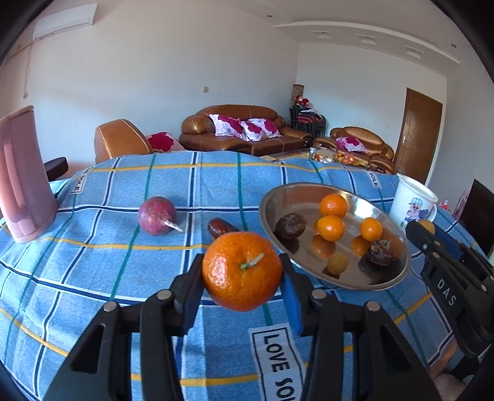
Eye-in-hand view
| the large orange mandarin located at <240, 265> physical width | 4.2 centimetres. |
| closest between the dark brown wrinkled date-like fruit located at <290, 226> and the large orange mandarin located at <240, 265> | The large orange mandarin. |
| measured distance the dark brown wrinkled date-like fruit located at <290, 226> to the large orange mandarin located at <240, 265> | 15.8 centimetres. |
